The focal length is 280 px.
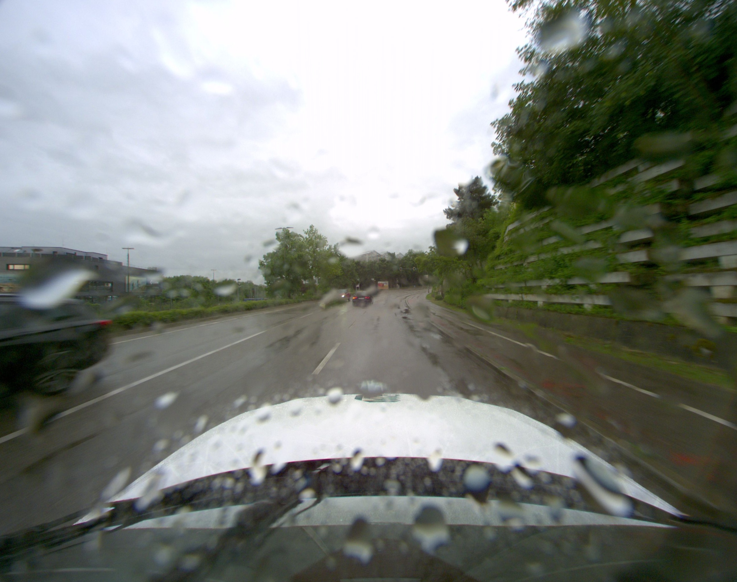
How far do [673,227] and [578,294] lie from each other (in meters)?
2.53

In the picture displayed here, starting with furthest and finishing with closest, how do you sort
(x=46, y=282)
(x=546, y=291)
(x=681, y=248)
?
(x=46, y=282) → (x=546, y=291) → (x=681, y=248)

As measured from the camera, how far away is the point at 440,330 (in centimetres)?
991

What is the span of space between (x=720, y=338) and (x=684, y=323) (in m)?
0.75

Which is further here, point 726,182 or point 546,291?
point 546,291

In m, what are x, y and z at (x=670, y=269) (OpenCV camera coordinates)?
(6.86, -0.45, 6.36)

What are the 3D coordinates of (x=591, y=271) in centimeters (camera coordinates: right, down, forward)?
(609, -50, 771)

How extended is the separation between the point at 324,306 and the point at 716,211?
22082 millimetres

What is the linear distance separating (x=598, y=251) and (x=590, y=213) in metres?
1.67

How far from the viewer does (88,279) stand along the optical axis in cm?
7121

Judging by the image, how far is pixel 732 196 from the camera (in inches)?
228

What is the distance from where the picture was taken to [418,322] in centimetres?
1255

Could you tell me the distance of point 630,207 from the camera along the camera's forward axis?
7.37 m

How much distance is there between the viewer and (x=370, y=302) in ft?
79.2

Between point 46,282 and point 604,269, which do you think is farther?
point 46,282

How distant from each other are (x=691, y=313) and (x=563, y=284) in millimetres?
3385

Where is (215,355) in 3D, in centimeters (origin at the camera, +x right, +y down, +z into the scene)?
(-364, 152, 637)

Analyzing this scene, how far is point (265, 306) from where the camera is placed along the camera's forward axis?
21907 mm

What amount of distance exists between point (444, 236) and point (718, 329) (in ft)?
76.4

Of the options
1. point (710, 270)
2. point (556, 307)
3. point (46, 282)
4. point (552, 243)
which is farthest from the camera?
point (46, 282)

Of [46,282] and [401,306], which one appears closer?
[401,306]

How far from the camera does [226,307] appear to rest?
16643mm

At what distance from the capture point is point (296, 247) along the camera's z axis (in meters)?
31.6
